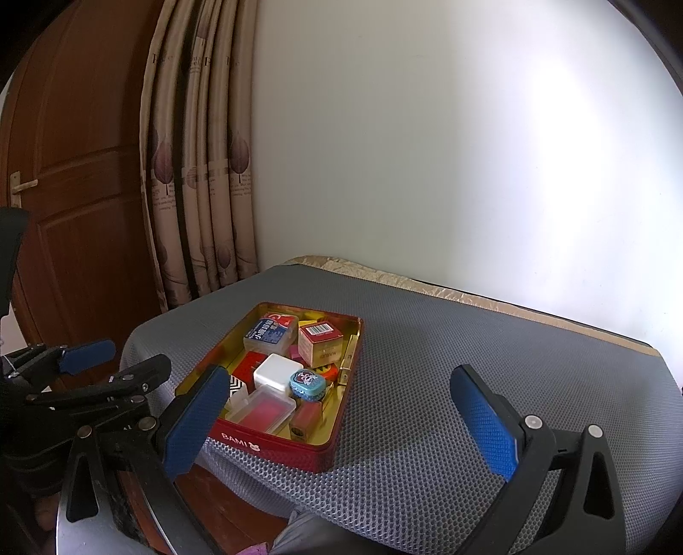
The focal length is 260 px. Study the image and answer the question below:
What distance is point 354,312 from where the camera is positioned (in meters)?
0.517

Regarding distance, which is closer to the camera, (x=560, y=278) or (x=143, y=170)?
(x=560, y=278)

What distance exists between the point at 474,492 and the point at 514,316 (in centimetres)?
45.3

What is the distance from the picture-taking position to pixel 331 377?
1.108 feet

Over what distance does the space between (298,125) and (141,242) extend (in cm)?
62.7

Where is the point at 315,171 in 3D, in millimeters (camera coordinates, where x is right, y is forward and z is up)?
(-78, 758, 373)

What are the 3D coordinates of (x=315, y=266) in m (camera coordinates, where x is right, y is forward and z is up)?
(-0.072, 0.754, 0.073)

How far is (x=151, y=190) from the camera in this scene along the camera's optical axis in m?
0.607

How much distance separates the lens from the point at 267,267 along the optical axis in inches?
39.68

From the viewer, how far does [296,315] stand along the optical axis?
424mm

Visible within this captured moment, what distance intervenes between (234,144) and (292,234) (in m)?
0.412

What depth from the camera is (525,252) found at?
1.704ft

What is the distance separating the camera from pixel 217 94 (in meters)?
0.650

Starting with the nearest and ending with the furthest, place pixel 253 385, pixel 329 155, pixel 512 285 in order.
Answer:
pixel 253 385 < pixel 512 285 < pixel 329 155

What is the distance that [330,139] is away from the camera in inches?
27.29

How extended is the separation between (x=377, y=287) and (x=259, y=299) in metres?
0.278

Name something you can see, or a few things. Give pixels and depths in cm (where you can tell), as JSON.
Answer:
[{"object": "small round tin", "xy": [306, 384], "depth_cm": 30.0}, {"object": "charger", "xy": [277, 372], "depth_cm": 31.7}, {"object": "door", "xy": [72, 191]}]

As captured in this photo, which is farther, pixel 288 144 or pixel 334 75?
pixel 288 144
